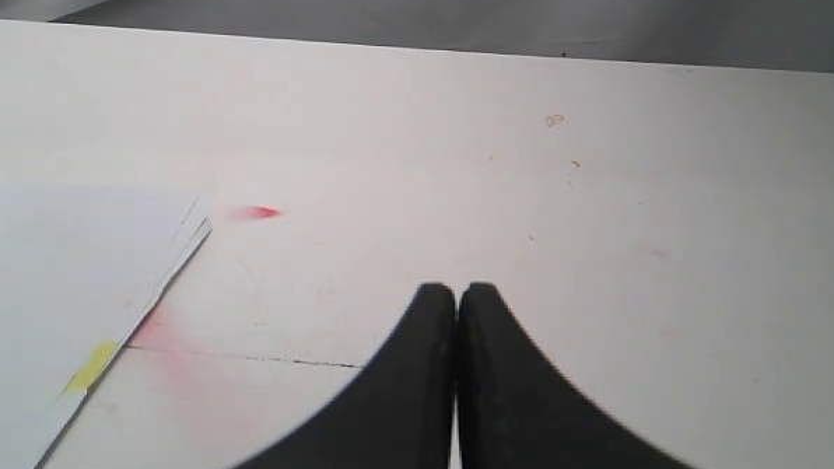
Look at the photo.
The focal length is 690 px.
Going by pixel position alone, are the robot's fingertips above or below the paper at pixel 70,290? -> Below.
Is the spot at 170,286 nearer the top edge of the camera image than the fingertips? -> Yes.
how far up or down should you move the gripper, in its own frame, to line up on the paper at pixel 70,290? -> Down: 4.4 inches.
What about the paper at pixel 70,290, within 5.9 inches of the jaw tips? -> No.
